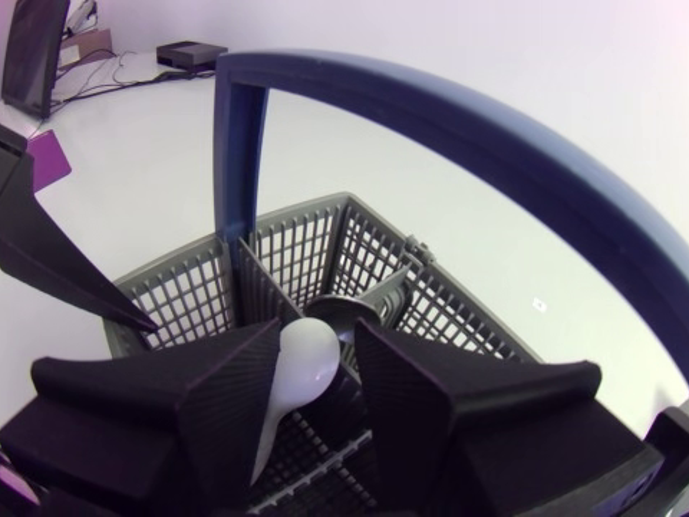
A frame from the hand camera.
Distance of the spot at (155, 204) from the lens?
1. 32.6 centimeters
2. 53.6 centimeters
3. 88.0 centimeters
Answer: 1.
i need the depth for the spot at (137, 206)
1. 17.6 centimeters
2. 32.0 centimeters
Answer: 2.
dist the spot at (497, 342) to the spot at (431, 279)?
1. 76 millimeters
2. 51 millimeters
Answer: 2.
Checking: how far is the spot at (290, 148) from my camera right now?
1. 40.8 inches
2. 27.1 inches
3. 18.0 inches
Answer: 3.
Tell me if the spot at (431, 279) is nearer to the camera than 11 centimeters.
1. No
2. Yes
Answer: 1.
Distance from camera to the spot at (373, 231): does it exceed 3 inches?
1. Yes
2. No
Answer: 1.
